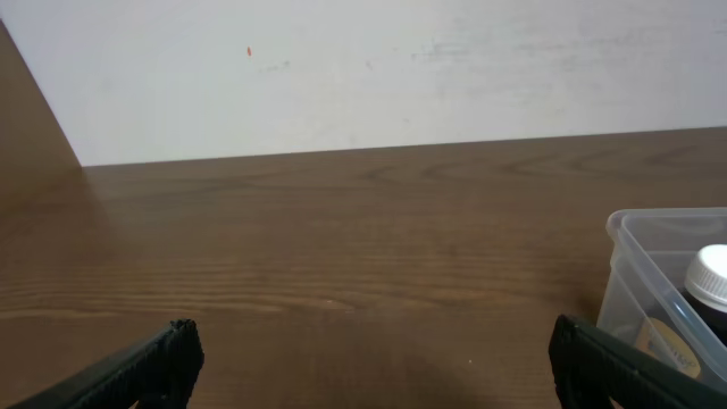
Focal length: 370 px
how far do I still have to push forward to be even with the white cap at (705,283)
7 cm
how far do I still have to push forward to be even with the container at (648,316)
9 cm
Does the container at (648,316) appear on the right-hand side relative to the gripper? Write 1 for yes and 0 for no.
1
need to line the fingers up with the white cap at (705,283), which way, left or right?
right
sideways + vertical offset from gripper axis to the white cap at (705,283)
right: 17 cm, down: 4 cm
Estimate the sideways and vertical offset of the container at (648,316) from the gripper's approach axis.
right: 16 cm, down: 8 cm
